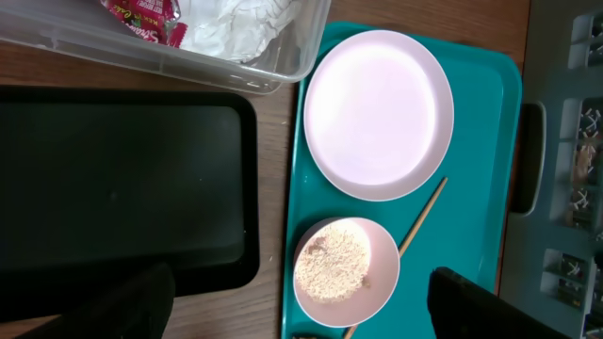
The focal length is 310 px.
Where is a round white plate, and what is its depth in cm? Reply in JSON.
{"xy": [380, 106], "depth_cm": 35.1}
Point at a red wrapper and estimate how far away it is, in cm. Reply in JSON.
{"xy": [149, 15], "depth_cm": 23.5}
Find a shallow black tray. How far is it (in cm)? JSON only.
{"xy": [128, 169], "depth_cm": 28.8}
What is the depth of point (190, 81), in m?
0.294
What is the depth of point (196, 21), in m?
0.262
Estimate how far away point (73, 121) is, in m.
0.271
